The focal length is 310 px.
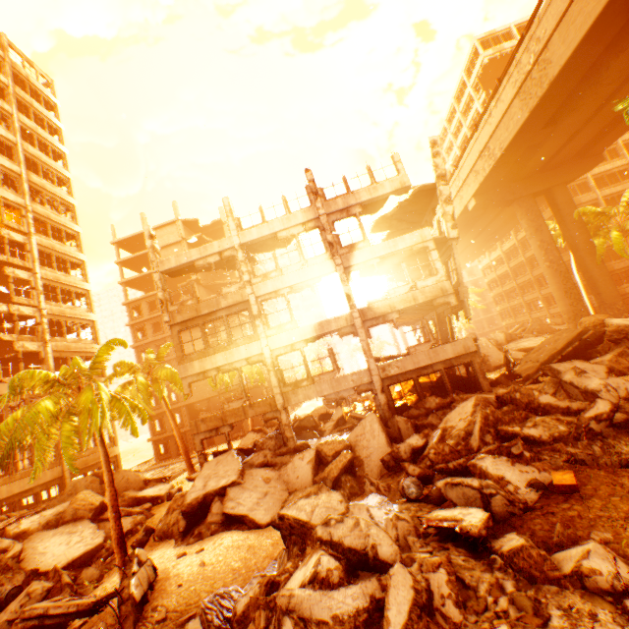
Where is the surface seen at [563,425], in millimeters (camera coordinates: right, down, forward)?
(6721, 2983, 8484)

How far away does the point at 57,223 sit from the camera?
2827 centimetres

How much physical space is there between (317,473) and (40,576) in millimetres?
11720

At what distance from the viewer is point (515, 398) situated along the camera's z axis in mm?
10375

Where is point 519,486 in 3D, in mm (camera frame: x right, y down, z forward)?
(4513, 3798, 6926)

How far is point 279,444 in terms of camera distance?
52.2 feet

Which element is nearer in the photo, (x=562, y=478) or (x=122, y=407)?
(x=562, y=478)

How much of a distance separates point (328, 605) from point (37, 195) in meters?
38.4

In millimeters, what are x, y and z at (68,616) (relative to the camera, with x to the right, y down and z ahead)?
(-6678, 8198, 8531)

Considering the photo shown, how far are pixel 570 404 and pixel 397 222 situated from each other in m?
14.9

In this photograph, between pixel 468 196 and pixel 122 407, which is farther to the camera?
pixel 468 196

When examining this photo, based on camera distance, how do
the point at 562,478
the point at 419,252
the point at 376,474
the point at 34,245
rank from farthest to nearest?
1. the point at 34,245
2. the point at 419,252
3. the point at 376,474
4. the point at 562,478

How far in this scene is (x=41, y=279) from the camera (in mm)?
24969

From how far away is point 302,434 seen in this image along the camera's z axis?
17.9 m

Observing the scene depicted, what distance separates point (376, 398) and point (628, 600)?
11569 mm

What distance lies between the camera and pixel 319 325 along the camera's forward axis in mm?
16391

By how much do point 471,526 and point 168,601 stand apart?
819cm

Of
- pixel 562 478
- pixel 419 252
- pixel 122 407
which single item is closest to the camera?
pixel 562 478

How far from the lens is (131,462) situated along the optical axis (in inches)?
1877

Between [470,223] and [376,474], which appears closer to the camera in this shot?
[376,474]

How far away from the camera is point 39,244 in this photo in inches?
1011

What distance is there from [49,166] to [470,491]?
40270 mm

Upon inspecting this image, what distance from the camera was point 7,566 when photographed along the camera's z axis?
12.5m
